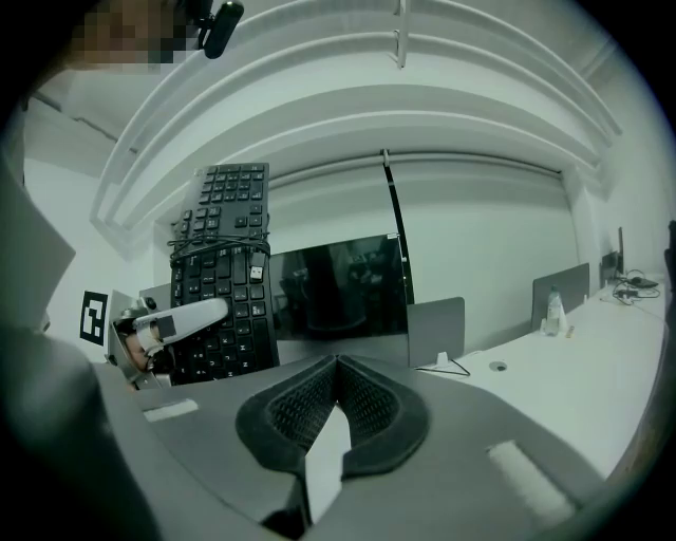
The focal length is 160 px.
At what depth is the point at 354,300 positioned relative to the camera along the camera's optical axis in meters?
0.389

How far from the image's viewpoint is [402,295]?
37.2 centimetres

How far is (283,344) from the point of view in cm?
42.4

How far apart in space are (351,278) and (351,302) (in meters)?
0.060

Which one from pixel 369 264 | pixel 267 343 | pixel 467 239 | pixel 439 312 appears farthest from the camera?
pixel 467 239

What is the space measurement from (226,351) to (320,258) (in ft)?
0.940

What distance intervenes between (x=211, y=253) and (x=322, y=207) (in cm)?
76.2

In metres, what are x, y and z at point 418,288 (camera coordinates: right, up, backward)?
(0.417, -0.080, -0.771)

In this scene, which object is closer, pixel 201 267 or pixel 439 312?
pixel 201 267

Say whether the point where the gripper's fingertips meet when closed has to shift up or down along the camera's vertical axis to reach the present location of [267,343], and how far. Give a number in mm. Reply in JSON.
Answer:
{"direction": "down", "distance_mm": 32}

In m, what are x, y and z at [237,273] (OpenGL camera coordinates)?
(-0.127, 0.000, -0.182)

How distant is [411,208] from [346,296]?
0.679 meters

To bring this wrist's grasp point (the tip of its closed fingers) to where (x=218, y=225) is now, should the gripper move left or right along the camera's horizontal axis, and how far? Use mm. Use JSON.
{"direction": "left", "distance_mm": 158}

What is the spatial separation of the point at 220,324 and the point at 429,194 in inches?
40.17

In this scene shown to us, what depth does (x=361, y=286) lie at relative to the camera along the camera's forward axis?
385mm

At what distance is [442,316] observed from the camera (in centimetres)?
49.3

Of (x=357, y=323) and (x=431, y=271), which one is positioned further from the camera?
(x=431, y=271)

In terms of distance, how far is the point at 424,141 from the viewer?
67.5 centimetres

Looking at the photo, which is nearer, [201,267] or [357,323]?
[201,267]

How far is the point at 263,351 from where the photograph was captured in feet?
0.562

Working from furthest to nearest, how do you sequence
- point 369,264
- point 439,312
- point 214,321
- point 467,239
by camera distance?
point 467,239 → point 439,312 → point 369,264 → point 214,321

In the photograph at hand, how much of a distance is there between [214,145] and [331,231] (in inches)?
35.82

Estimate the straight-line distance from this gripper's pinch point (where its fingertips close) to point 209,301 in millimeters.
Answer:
139

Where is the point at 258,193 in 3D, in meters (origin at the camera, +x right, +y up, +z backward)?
(-0.121, 0.121, -0.214)

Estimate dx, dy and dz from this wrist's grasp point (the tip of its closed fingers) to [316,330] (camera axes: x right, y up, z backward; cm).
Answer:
(-5.0, -9.6, -30.0)

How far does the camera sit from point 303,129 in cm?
64.9

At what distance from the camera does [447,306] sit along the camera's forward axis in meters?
0.490
